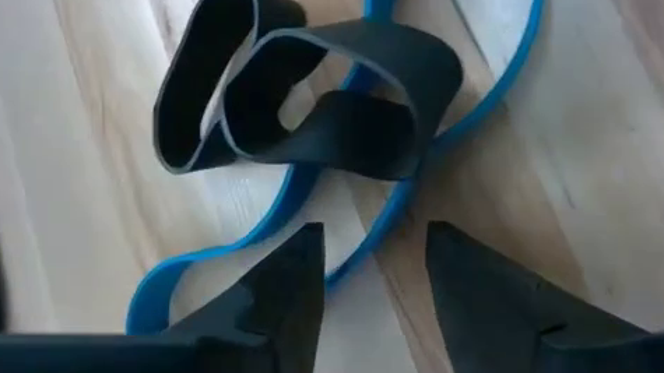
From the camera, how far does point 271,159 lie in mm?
96

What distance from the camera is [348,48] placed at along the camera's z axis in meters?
0.081

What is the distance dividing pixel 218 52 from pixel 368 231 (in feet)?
0.208

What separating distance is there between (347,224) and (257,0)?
0.059 metres

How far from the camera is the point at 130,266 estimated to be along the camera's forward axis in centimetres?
15.6

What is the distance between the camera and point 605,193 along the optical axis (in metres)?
0.092

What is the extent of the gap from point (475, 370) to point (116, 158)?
13.2 cm

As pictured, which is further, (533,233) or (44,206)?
(44,206)

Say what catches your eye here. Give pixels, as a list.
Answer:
- blue rubber band (480, 37)
- twisted black rubber band (311, 92)

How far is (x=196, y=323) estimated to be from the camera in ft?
0.200

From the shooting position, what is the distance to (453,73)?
0.090 m

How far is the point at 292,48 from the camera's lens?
9.9 cm

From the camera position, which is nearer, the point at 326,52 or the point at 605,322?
the point at 605,322

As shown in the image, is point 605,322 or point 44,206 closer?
point 605,322

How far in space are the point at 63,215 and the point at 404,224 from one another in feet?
0.434

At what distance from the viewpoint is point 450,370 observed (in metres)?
0.108

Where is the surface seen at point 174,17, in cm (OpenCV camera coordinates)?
(-5.0, -5.4, 14.2)

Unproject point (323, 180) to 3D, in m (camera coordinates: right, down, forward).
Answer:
(-0.002, -0.002, 0.121)
